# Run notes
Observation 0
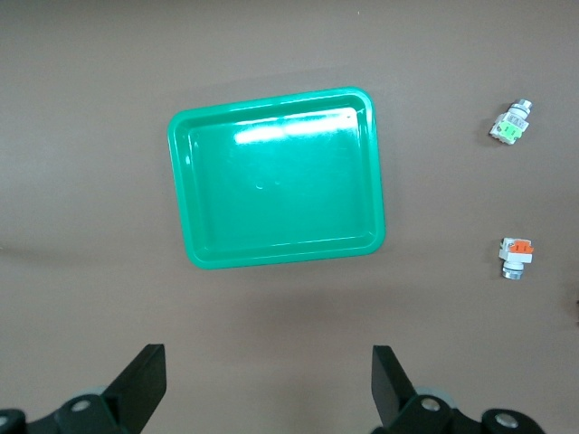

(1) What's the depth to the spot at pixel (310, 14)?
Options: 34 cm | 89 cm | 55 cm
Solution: 55 cm
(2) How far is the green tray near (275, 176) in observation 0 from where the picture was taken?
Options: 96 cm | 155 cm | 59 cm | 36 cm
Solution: 59 cm
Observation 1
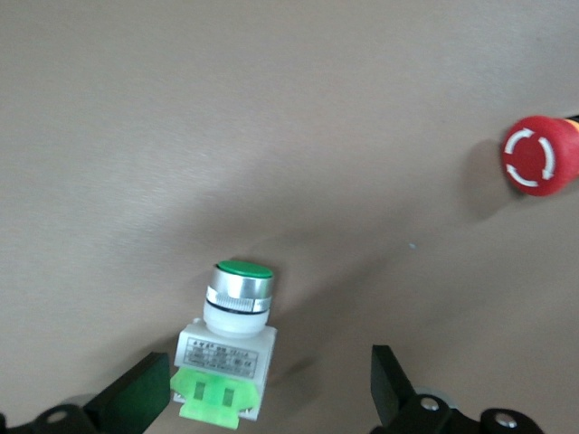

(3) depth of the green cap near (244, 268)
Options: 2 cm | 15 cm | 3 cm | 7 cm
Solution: 15 cm
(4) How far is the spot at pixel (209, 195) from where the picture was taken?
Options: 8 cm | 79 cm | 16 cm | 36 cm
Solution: 16 cm
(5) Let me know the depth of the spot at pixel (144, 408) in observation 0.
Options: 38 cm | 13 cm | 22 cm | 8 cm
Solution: 13 cm
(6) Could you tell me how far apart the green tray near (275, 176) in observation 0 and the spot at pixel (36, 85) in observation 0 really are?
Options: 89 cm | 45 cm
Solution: 45 cm
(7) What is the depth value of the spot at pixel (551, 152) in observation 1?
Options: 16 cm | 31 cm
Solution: 16 cm
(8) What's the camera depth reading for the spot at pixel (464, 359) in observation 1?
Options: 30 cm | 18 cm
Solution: 18 cm
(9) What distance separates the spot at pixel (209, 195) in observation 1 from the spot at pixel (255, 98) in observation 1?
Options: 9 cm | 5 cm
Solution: 5 cm
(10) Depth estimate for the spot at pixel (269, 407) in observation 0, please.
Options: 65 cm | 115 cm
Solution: 65 cm
